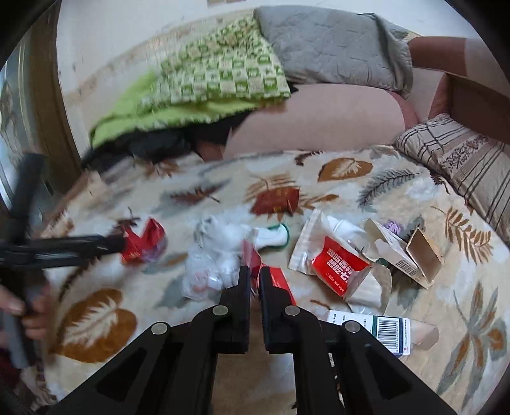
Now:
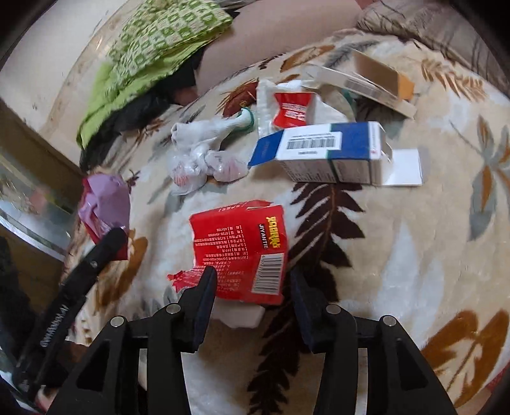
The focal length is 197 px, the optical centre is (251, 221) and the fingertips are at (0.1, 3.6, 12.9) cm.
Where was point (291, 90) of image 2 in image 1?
[346, 245]
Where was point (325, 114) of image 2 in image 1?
[367, 284]
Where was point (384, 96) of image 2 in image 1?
[418, 274]
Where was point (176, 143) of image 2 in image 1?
[202, 236]
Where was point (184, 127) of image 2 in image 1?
[220, 226]
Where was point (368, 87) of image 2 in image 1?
[411, 267]
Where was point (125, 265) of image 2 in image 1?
[102, 330]
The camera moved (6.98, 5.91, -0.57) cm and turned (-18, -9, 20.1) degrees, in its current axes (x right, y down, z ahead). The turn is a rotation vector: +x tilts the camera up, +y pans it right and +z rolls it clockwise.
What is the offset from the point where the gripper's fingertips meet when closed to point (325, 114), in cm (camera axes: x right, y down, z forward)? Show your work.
Match in image 1: (367, 284)
Lens distortion: too large to triangulate
Depth by eye ≈ 13.7 cm
Right of the camera ≈ 6.1 cm
Down from the camera ≈ -8.8 cm
From the fingertips = (right, down, depth) - fingertips = (6.1, -8.8, 13.7) - (0.1, 3.6, 12.9) = (6.0, -12.4, 0.8) cm
Would the fingertips close on that exact spot? no
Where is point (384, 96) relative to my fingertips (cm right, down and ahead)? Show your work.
Match in image 1: (418, 274)
Lens distortion: too large to triangulate
Depth by eye ≈ 11.3 cm
Right of the camera ≈ 11.4 cm
Down from the camera ≈ -10.6 cm
From the fingertips = (right, down, depth) - fingertips = (11.4, -10.6, 11.3) - (0.1, 3.6, 12.9) = (11.3, -14.2, -1.6) cm
Would the fingertips close on that exact spot? no
